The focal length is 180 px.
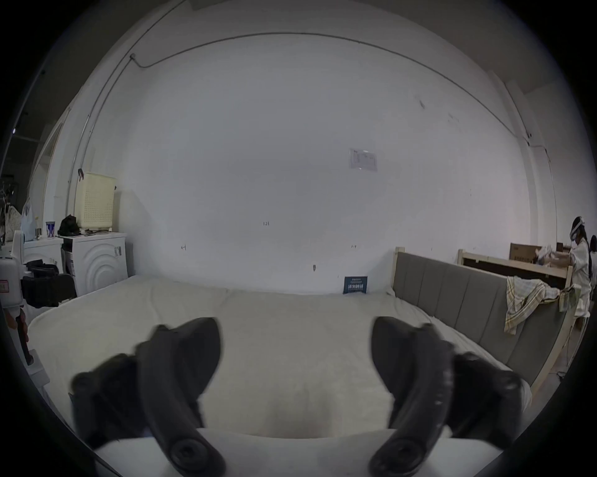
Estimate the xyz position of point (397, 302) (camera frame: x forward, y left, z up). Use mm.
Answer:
(906, -590, -382)

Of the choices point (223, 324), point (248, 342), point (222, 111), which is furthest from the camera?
point (222, 111)

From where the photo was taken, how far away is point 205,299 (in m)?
0.872

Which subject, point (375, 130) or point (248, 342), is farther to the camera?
point (375, 130)

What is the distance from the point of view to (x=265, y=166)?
1139mm

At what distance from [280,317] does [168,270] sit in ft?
3.367

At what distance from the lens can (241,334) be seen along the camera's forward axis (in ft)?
1.999

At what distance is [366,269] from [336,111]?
1.231m

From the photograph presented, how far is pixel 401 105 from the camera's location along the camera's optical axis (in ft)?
3.717

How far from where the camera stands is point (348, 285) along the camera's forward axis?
1201 millimetres

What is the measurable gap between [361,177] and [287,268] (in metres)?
0.831

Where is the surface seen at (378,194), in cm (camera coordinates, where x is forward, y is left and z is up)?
(117.8, -57.9, 32.5)

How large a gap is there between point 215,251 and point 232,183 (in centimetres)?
49.1

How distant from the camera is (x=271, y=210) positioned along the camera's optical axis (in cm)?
115.7

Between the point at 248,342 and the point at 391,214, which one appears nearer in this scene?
the point at 248,342

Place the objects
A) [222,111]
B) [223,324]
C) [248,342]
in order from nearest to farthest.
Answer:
[248,342], [223,324], [222,111]

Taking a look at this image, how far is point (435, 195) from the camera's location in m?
1.192

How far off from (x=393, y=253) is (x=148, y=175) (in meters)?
2.122

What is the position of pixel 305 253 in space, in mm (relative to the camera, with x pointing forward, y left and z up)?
(1179, -43, -97)

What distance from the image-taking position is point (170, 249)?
114.1cm

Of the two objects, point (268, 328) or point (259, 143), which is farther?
point (259, 143)

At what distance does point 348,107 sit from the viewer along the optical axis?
3.691 ft

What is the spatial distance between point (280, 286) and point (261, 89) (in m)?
1.568
